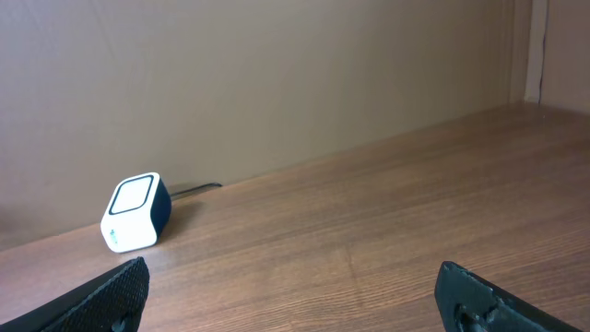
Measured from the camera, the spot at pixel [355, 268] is 338 mm away.
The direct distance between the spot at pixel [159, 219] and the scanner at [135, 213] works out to 45 mm.
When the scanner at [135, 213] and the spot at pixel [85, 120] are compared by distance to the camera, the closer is the scanner at [135, 213].
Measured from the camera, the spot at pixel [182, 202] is 621 mm away.
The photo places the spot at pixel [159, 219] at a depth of 521 mm.
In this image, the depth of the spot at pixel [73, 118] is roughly 559 mm.
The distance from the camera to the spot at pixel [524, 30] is 591 mm.
